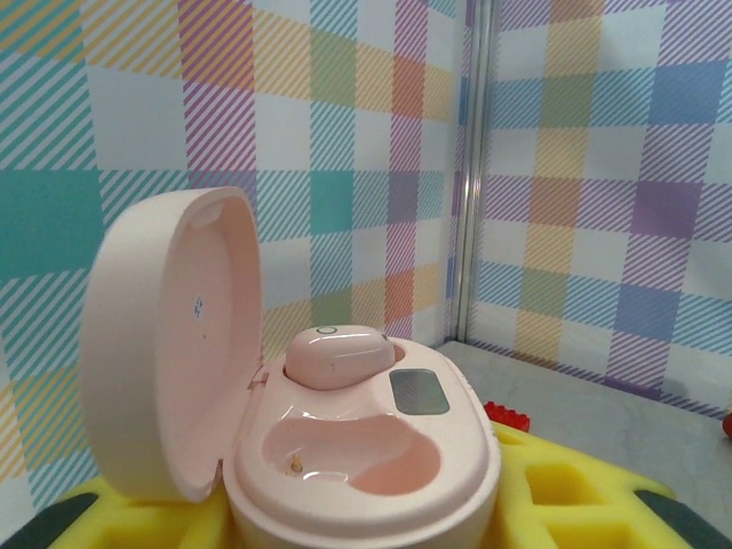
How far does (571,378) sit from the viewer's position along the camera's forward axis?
30.70 inches

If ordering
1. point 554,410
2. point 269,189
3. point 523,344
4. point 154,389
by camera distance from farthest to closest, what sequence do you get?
point 523,344 > point 554,410 > point 269,189 > point 154,389

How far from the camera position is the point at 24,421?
389 millimetres

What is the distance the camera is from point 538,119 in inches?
32.60

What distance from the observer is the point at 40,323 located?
0.387 m

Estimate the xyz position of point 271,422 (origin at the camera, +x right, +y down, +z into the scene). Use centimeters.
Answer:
(-1.4, 2.3, 6.9)

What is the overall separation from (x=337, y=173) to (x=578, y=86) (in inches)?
18.54

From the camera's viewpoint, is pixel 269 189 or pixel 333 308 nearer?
pixel 269 189

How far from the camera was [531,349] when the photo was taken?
910mm

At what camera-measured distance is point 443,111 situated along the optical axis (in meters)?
0.823

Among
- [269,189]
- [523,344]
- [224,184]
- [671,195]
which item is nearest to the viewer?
[224,184]

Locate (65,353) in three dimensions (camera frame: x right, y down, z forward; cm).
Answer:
(-26.8, 7.1, 40.6)

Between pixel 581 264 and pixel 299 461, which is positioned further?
pixel 581 264

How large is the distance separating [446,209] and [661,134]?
37.3 centimetres

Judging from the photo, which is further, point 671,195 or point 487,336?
point 487,336

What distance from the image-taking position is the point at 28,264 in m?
0.373

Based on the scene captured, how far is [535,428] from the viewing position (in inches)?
24.53

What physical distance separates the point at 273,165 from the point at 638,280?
640mm

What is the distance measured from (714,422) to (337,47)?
2.476 ft

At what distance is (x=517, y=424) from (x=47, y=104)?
0.624 m

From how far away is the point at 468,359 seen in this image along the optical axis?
2.776 ft

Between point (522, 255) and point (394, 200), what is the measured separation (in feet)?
1.019

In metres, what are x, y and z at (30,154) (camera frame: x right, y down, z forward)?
(-0.269, -0.099, 0.362)
